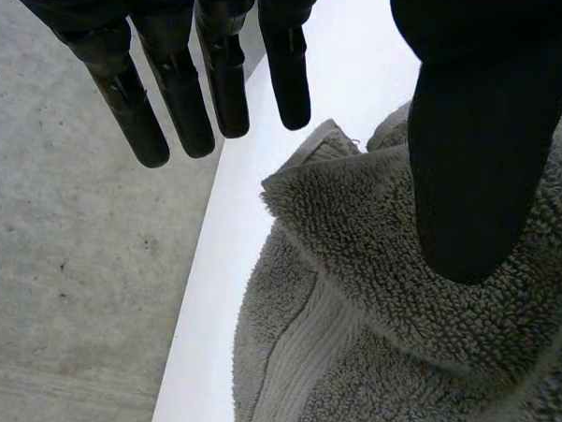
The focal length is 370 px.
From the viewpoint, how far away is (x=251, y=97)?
721 millimetres

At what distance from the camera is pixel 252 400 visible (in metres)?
0.175

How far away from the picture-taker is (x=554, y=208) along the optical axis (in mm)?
98

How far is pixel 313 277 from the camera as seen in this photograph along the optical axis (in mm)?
183

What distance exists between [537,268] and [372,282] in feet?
0.170

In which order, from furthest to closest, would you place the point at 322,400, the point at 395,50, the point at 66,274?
the point at 66,274, the point at 395,50, the point at 322,400

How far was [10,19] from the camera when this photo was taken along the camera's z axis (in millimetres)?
627

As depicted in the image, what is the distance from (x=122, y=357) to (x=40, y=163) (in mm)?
304

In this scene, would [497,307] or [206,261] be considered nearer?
[497,307]

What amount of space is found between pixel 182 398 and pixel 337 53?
410 mm

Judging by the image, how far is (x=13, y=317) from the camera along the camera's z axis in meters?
0.432

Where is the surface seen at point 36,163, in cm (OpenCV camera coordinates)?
(-35.4, -6.9, 53.4)

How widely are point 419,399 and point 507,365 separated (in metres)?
0.031

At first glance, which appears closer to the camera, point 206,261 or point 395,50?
point 395,50

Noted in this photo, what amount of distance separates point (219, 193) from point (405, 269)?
20.34 inches

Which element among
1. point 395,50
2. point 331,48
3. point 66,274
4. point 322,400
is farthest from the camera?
point 66,274

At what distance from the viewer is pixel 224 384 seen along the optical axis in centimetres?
32.8

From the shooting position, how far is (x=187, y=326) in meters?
0.486

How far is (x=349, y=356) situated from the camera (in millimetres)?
144

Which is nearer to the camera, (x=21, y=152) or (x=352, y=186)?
(x=352, y=186)

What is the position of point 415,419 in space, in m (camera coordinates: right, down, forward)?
(0.042, 0.066, 0.113)

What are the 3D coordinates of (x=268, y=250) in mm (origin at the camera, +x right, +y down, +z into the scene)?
(-7, 23, 214)

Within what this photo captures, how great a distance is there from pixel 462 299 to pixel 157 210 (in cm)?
56.1
